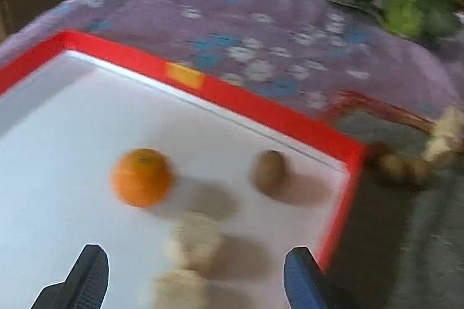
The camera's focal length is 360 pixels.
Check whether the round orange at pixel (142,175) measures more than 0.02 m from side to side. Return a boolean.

true

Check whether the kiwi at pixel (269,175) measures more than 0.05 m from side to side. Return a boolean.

false

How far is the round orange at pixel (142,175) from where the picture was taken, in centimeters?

I'd estimate 18.5 cm.

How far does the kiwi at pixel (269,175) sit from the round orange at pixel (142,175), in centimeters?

Roughly 7.1 cm in a straight line.

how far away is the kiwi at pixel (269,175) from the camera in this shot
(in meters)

Roughly 0.201 m.

